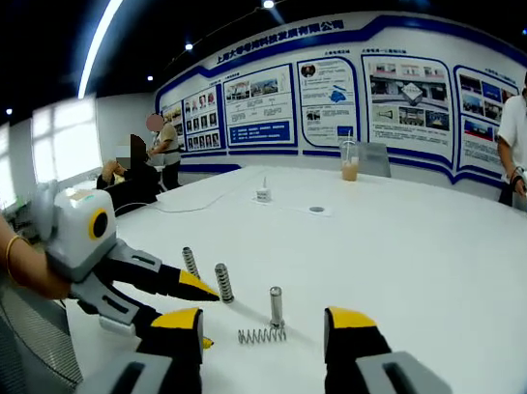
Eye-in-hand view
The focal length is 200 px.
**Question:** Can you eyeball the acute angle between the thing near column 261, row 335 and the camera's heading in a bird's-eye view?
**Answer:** 86°

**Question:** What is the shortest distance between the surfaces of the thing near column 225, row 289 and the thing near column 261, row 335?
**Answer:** 5.4 centimeters

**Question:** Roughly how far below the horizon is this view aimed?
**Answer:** 17°

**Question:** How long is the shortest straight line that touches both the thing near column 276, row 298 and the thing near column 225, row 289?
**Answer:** 6.5 centimeters

